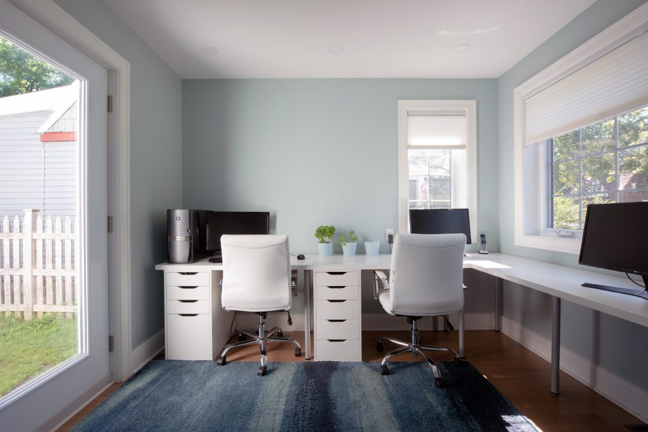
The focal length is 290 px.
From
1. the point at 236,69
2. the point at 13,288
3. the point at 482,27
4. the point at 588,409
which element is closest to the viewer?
the point at 13,288

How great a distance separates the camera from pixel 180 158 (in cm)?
310

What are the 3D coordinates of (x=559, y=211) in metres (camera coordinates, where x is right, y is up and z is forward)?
(2.04, 0.04, 2.53)

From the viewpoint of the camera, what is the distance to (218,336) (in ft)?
8.36

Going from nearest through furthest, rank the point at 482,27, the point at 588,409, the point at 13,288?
1. the point at 13,288
2. the point at 588,409
3. the point at 482,27

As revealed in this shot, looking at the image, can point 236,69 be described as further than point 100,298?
Yes

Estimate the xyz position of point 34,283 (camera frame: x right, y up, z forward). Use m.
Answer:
(-1.58, -0.37, 1.60)

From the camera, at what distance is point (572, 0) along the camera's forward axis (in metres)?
1.99

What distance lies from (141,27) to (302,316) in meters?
2.94

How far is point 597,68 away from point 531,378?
2234 millimetres

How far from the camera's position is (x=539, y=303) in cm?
253

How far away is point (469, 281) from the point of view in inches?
123

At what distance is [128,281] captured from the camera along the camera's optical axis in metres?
2.19

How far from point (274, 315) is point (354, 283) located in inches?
46.3

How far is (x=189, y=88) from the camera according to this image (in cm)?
315

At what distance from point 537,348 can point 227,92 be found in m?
3.84

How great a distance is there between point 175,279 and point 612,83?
3422mm

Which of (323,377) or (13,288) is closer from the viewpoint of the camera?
(13,288)

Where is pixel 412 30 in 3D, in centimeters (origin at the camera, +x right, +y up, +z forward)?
(70, 147, 231)

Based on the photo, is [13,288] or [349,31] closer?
[13,288]

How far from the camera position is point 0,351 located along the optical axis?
142 centimetres

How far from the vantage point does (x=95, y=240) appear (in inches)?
78.4

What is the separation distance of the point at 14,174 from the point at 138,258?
1023 mm
